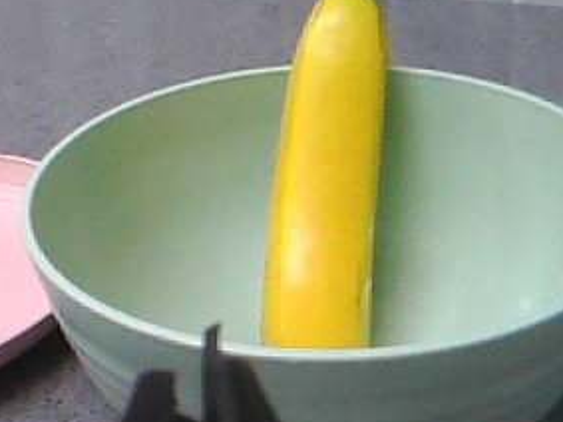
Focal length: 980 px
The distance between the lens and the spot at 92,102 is 0.64 m.
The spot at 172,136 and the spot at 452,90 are 0.11 m apart.
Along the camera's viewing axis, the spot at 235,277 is 0.41 m out.
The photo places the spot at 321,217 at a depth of 0.37 m.
